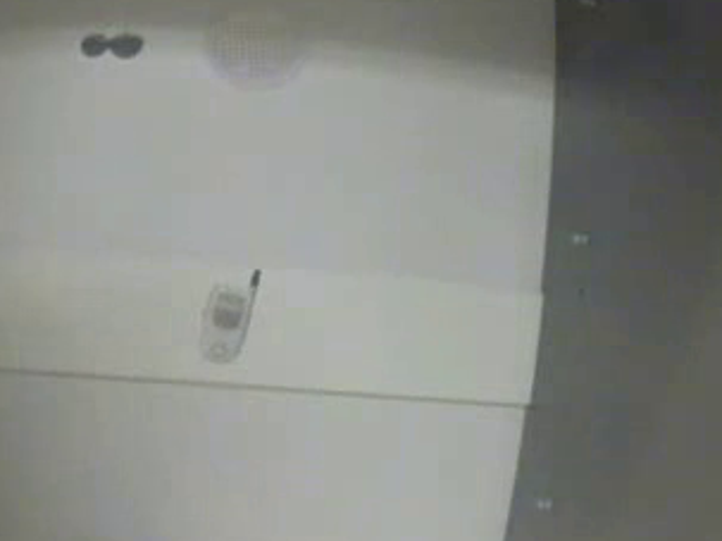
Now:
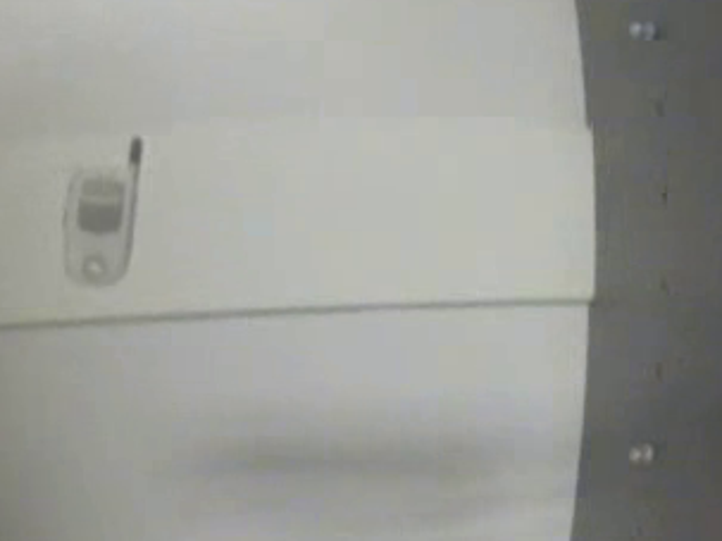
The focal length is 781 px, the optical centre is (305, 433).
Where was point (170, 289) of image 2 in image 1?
[266, 371]
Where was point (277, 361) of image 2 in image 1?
[325, 423]
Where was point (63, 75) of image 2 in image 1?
[213, 218]
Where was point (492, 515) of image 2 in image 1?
[452, 536]
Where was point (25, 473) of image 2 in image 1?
[146, 478]
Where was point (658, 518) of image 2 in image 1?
out of view
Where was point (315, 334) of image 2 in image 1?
[351, 408]
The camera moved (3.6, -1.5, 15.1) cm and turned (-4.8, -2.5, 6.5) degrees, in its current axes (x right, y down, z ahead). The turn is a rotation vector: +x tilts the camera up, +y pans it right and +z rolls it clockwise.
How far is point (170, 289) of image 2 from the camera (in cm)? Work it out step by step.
In image 1: (266, 371)
Lens distortion: too large to triangulate
Estimated depth ≈ 25.8 cm
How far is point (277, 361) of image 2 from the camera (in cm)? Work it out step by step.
In image 1: (325, 423)
Lens distortion: too large to triangulate
Estimated depth ≈ 27.0 cm
